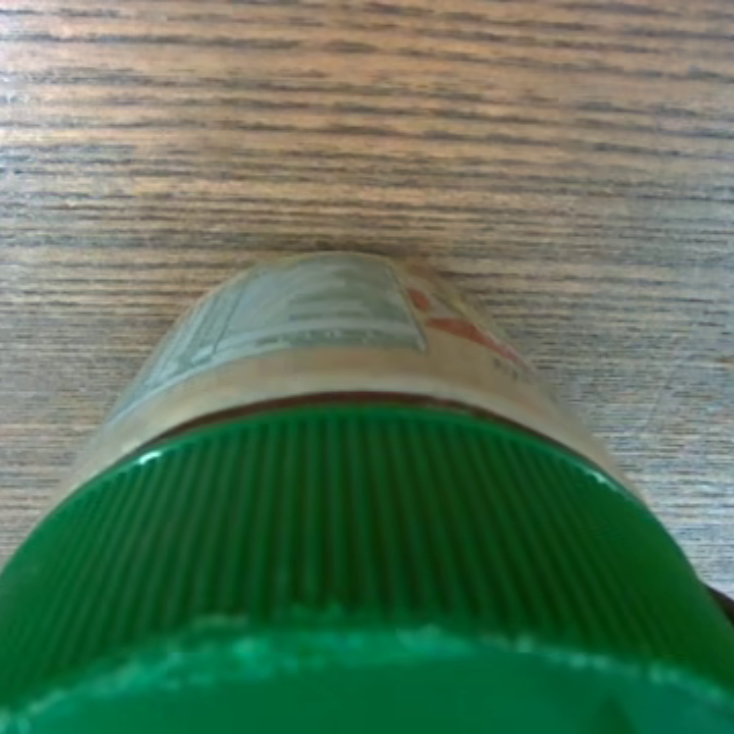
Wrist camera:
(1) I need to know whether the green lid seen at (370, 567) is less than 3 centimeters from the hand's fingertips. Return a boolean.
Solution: False
